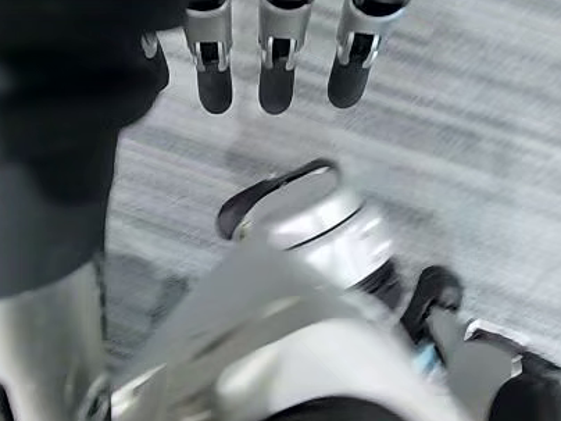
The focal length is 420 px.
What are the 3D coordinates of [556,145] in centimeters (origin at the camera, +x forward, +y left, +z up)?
(61.0, -37.7, 9.1)

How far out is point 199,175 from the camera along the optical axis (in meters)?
0.620

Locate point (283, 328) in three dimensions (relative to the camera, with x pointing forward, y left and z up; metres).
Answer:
(0.140, -0.001, -0.039)

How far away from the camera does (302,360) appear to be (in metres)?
0.127

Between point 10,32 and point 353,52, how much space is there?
0.425 feet

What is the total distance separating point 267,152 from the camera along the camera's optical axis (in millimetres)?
612

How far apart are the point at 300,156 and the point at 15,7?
578 mm

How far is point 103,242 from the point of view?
6.5 centimetres

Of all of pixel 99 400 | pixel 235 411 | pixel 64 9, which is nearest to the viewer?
pixel 64 9

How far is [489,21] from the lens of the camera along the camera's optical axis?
589 millimetres

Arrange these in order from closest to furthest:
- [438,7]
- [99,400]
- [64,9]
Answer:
[64,9] < [99,400] < [438,7]

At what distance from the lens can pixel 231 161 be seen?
0.614 m

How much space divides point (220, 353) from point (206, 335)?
0.72 inches

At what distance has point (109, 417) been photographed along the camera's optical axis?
0.081 meters

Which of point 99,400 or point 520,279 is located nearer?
point 99,400

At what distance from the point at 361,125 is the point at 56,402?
583 millimetres

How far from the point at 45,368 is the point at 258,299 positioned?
0.112 metres

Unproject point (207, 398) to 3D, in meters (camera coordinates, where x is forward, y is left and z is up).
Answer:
(0.119, 0.021, -0.053)

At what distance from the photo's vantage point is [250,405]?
0.378 feet

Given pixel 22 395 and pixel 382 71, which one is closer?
pixel 22 395

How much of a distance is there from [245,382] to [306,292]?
52 mm

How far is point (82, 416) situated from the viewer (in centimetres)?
7.2

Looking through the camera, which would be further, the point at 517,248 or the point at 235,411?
the point at 517,248
